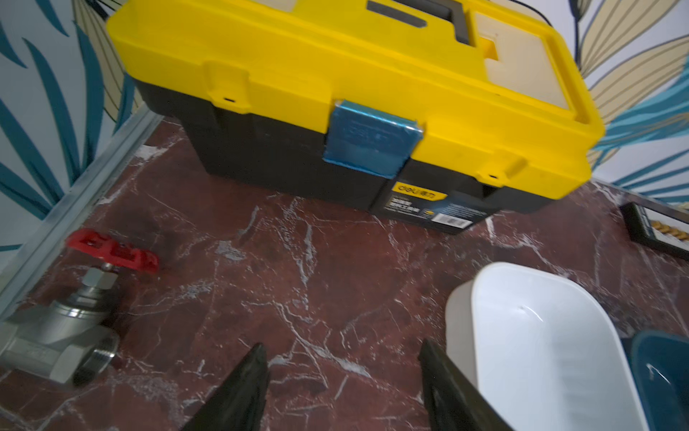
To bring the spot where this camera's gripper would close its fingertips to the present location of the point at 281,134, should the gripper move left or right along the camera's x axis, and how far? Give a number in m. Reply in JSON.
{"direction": "left", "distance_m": 0.048}

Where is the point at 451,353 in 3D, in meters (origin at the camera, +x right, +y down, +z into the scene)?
(0.110, 0.132, 0.246)

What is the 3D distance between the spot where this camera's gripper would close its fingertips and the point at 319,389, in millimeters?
167

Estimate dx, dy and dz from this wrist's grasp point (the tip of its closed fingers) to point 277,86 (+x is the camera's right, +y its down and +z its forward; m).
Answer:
(-0.043, -0.128, 0.060)

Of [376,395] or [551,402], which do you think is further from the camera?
[551,402]

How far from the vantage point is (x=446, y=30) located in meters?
0.188

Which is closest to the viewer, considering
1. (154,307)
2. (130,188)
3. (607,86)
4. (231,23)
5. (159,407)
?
(231,23)

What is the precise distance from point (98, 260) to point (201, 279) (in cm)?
9.4

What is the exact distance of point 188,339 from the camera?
8.60 inches

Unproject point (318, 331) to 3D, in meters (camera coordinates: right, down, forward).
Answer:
(-0.026, 0.111, 0.245)

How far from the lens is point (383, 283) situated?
0.281 meters

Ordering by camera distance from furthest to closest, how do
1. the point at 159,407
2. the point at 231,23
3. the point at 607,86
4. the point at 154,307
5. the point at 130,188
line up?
the point at 607,86 > the point at 130,188 > the point at 154,307 > the point at 159,407 > the point at 231,23

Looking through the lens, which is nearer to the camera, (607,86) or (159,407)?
(159,407)

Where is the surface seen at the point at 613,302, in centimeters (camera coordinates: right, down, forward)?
(38.7, 11.7, 34.5)

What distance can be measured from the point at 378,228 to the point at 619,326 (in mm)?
358

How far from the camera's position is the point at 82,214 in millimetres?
251

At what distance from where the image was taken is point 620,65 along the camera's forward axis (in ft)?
1.094

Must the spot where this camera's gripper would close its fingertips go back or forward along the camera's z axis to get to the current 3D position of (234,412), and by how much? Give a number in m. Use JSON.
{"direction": "back", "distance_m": 0.028}

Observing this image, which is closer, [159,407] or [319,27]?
[319,27]

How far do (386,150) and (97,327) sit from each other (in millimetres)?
259

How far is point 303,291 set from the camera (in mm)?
257

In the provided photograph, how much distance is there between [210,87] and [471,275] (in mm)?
332

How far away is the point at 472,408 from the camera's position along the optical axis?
6.2 centimetres

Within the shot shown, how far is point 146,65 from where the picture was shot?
0.154 meters

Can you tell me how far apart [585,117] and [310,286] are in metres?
0.270

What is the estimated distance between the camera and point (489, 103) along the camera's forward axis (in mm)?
158

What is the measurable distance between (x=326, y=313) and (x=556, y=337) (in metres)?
0.272
